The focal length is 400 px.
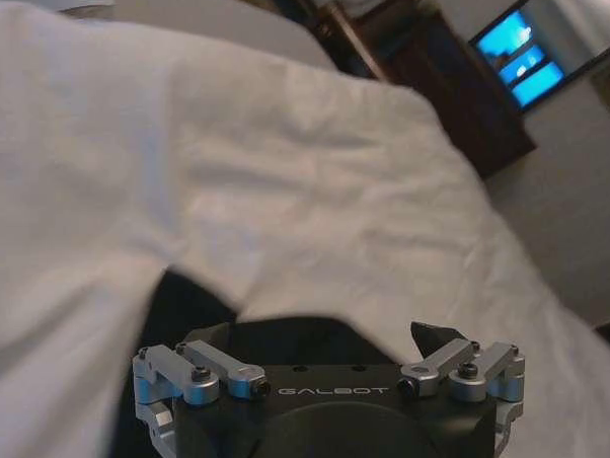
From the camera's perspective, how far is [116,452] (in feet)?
0.648

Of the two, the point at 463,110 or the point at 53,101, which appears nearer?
the point at 53,101

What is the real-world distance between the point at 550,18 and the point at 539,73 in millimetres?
346

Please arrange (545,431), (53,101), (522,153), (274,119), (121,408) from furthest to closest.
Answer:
1. (522,153)
2. (545,431)
3. (274,119)
4. (53,101)
5. (121,408)

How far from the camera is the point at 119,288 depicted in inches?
9.56

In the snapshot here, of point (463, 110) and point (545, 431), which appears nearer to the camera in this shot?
point (545, 431)

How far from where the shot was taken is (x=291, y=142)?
19.63 inches

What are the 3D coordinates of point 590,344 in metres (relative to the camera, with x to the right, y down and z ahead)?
(0.962, 0.388, 1.342)

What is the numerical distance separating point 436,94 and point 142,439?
9.684 feet

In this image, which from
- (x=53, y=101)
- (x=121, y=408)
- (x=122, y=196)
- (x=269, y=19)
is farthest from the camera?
(x=269, y=19)

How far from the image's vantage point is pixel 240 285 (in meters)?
0.313

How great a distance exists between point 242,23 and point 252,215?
0.925 meters

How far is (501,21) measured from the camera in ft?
9.449

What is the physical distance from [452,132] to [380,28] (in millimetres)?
868

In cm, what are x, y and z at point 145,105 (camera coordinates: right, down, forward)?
(-11.7, -9.0, 29.3)

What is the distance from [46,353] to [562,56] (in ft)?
11.386

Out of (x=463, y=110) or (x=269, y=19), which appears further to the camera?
(x=463, y=110)

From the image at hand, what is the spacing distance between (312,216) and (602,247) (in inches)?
134.09

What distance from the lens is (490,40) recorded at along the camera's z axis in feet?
9.650

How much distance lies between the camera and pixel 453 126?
110.02 inches

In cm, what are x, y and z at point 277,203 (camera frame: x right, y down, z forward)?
(-2.8, -2.6, 39.9)

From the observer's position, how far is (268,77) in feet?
1.595

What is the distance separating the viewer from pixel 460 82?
270.6 cm
